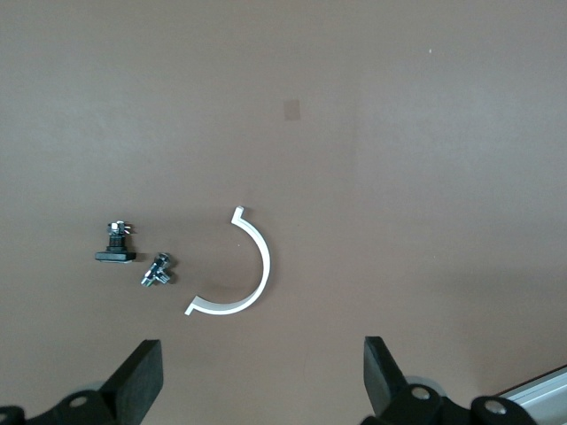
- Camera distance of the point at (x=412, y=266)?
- It's about 21.2 inches away.
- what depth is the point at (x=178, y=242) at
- Looks like 21.9 inches.
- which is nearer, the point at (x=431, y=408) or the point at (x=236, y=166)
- That would be the point at (x=431, y=408).
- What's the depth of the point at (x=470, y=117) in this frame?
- 19.7 inches.
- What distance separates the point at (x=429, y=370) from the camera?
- It's roughly 22.0 inches from the lens.
